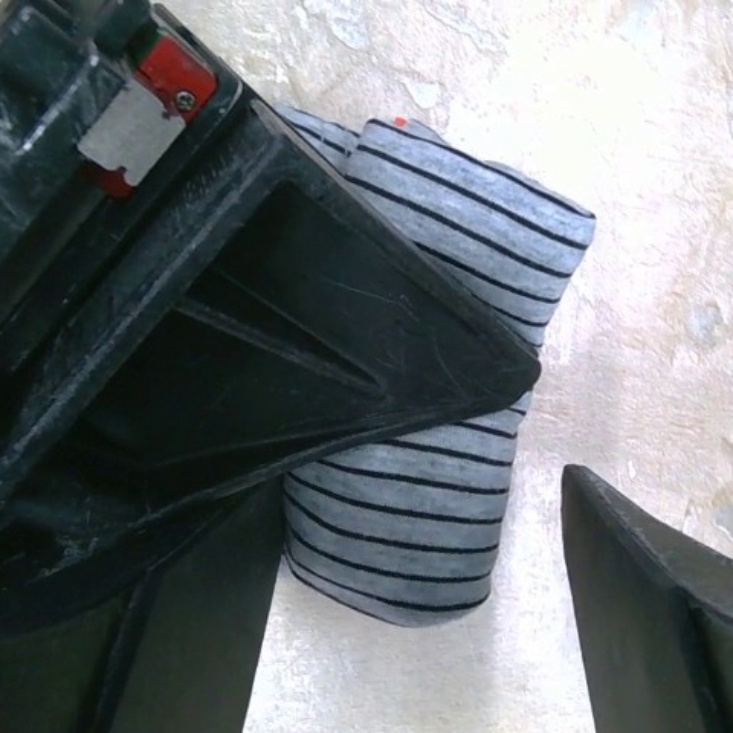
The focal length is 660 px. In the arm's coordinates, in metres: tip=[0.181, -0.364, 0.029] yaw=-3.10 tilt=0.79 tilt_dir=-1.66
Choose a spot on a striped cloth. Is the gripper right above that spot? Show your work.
Striped cloth: pixel (394, 507)
Where the gripper would land: (421, 478)
Error right in the image ≈ -0.007 m
Error up in the image ≈ -0.003 m
Image right, in the arm's axes = (cos(yaw), sin(yaw)) = (cos(-3.10), sin(-3.10)) = (-0.999, -0.042)
Image up, in the arm's axes = (-sin(yaw), cos(yaw)) = (0.042, -0.999)
Move = error right × image right + error up × image up = -0.007 × (-0.999, -0.042) + (-0.003) × (0.042, -0.999) = (0.007, 0.003) m
Goal = tip + move = (0.181, -0.364) + (0.007, 0.003) = (0.188, -0.361) m
Length of the move = √(0.007² + 0.003²) = 0.008 m
Lined up (within 0.02 m)? 0.008 < 0.02, so yes
